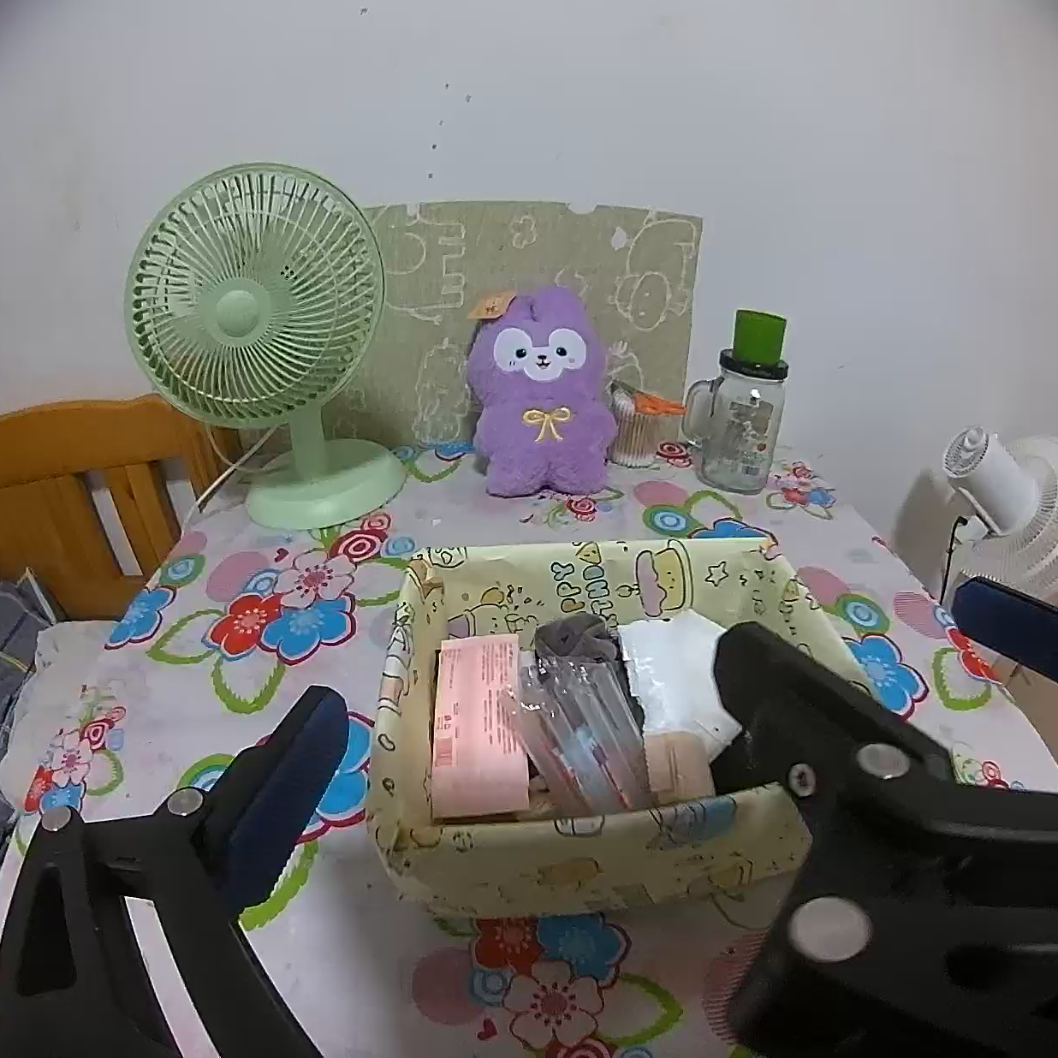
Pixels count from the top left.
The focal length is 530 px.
Operator: Does the purple plush toy at pixel column 543, row 404 come in narrower than 30 centimetres? Write 1 for yes and 0 for no.
Robot: 1
Operator: To be horizontally centred in the wrist-camera photo, does the green desk fan at pixel column 260, row 331 need to move right or left?
Robot: Right.
Operator: For the green desk fan at pixel column 260, row 331 to reach the location of the purple plush toy at pixel column 543, row 404, what distances along the camera's left/right, up/down and forward/back are needed?
Robot: 19.9 centimetres to the right; 2.2 centimetres down; 16.8 centimetres forward.
